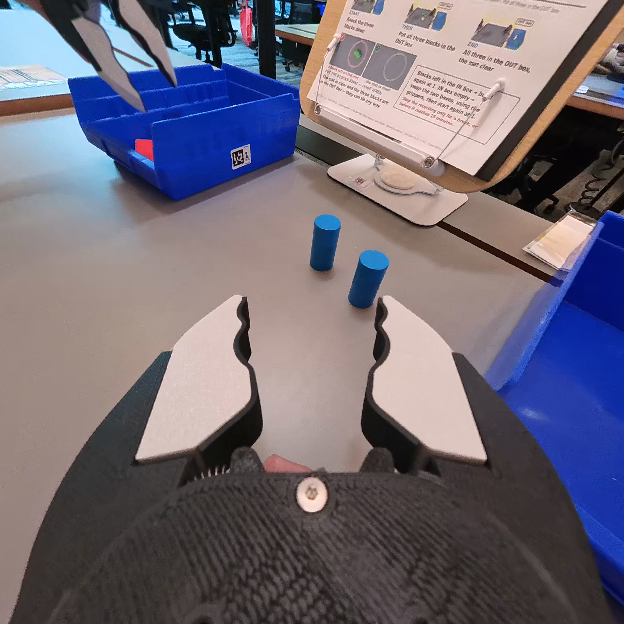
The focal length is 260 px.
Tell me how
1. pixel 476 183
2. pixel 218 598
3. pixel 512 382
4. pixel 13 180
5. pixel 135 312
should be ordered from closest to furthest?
pixel 218 598 → pixel 512 382 → pixel 135 312 → pixel 476 183 → pixel 13 180

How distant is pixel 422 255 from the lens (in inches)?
14.39

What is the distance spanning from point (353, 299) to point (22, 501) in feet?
0.98

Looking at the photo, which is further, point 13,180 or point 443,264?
point 13,180

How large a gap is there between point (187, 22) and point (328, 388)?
16.178 feet

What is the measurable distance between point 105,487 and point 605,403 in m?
0.38

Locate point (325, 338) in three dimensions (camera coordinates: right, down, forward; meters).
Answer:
(0.013, 0.027, 0.268)

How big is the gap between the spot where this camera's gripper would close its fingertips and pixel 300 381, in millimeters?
117

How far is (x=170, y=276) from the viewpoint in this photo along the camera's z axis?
0.988 ft

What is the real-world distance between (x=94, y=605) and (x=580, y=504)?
0.976 ft

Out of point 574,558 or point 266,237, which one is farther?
point 266,237

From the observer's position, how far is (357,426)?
0.22 m

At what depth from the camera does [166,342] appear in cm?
24.9

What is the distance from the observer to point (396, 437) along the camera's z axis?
0.219 ft

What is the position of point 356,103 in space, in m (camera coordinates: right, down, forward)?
(0.060, -0.284, 0.357)

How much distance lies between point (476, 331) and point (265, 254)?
10.44 inches

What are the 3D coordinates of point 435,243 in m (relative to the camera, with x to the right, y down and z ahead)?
(0.181, -0.100, 0.386)

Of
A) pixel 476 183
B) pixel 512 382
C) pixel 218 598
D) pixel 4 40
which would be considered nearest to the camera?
pixel 218 598

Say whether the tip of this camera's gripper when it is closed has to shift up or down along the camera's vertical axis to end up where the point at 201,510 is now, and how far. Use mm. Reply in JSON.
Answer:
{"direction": "down", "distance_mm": 44}

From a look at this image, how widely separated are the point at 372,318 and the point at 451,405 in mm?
221

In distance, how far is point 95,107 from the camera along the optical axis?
0.41 metres

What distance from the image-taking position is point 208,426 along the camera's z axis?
6.6 centimetres

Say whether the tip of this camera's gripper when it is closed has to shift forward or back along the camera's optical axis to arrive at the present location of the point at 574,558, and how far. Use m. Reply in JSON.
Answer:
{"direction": "back", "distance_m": 0.100}

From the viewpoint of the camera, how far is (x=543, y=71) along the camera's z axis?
25.1cm

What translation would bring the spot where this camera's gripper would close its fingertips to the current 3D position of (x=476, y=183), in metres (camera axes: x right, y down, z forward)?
(0.185, -0.137, 0.151)

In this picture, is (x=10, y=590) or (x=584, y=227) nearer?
(x=10, y=590)

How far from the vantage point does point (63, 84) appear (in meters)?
0.59
